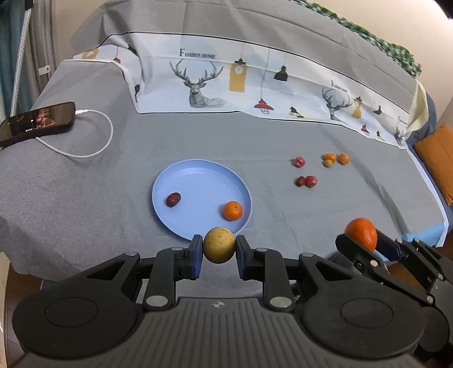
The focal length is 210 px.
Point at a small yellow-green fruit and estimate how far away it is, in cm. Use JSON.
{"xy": [219, 243], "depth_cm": 12.8}
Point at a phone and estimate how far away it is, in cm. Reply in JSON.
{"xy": [54, 119], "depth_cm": 24.2}
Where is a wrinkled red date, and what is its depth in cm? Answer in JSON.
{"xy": [173, 198], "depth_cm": 38.7}
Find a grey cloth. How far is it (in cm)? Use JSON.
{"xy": [70, 215], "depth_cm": 22.5}
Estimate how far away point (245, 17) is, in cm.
53.3
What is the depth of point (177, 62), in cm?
59.5
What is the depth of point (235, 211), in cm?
39.7
